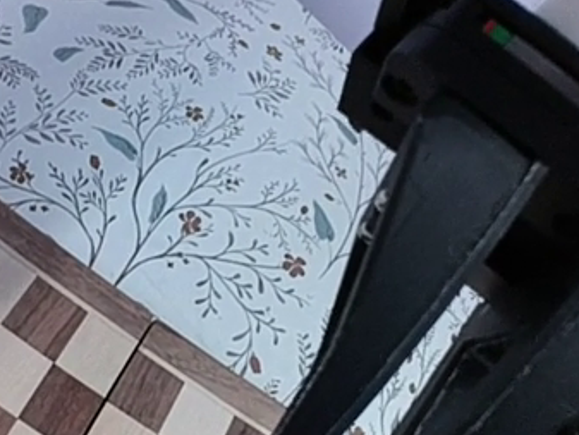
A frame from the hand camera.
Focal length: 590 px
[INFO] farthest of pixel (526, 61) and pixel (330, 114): pixel (330, 114)
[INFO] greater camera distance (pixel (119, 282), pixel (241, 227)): pixel (241, 227)
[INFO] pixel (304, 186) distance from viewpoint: 16.8 inches
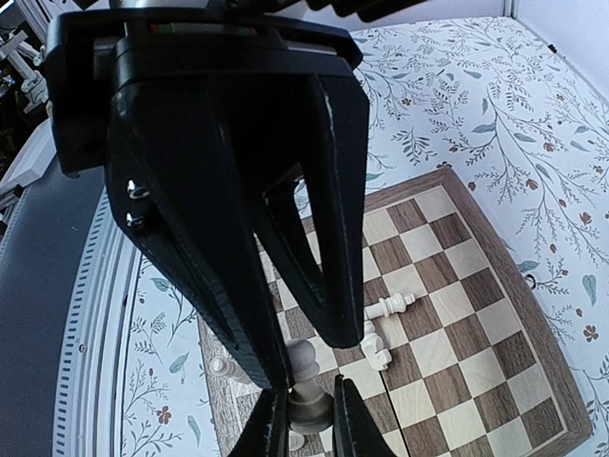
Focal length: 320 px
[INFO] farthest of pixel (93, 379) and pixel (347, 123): pixel (93, 379)
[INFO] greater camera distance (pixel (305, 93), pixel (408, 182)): pixel (408, 182)
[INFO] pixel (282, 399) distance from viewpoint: 3.1 inches
